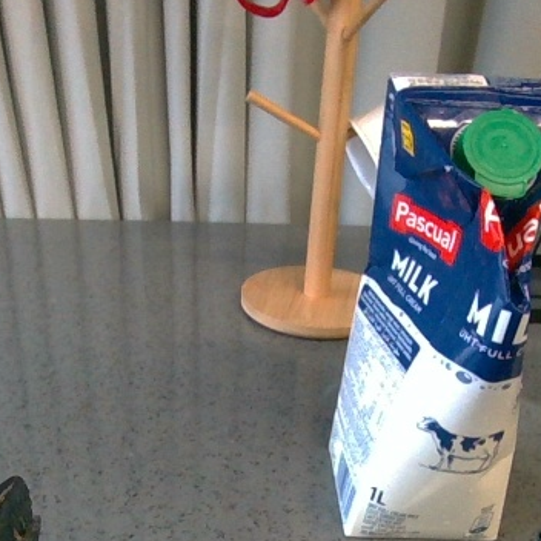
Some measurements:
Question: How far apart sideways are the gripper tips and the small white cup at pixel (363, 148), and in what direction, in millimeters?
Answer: 97mm to the right or so.

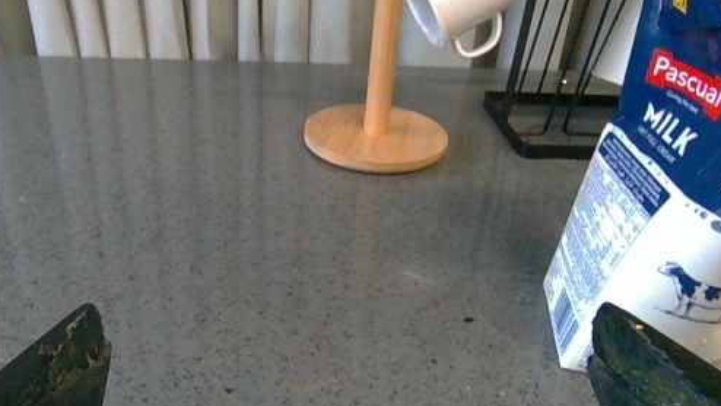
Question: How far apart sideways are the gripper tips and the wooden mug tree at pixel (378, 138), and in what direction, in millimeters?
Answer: 73mm to the right or so.

